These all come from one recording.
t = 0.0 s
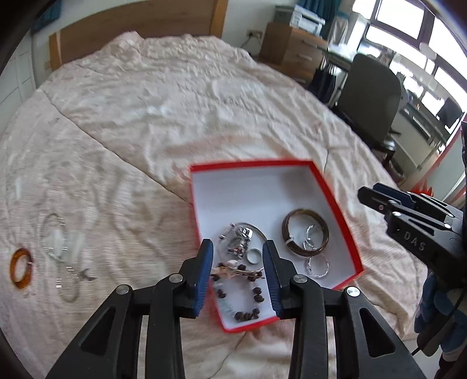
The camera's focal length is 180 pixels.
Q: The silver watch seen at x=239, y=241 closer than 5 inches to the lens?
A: No
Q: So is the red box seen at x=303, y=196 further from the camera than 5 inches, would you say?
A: Yes
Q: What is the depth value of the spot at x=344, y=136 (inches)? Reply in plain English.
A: It's 17.0 inches away.
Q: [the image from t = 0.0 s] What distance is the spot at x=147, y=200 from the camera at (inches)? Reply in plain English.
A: 8.8 inches or so.
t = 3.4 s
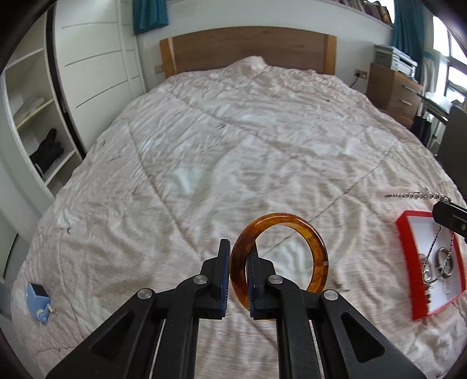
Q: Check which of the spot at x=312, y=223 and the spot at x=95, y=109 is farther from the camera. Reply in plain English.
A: The spot at x=95, y=109, it's more distant.
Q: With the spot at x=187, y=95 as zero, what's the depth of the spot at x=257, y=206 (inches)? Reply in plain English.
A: Roughly -19.8 inches.
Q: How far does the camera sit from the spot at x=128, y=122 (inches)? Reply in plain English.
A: Approximately 25.9 inches.
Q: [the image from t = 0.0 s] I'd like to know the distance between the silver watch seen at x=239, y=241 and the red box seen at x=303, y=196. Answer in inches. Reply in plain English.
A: Looks like 5.5 inches.
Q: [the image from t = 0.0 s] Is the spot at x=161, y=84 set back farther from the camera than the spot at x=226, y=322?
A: Yes
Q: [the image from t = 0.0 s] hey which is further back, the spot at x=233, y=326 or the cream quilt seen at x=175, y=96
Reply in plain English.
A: My answer is the cream quilt seen at x=175, y=96.
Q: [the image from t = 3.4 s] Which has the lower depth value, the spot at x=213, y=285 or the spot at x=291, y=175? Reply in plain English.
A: The spot at x=213, y=285, by the look of it.
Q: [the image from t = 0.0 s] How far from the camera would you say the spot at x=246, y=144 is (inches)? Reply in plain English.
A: The depth is 12.7 inches.
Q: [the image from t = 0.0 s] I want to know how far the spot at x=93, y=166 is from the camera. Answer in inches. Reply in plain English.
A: Looks like 9.3 inches.
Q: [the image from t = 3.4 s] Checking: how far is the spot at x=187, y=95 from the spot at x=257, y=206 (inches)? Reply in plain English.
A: 31.6 inches
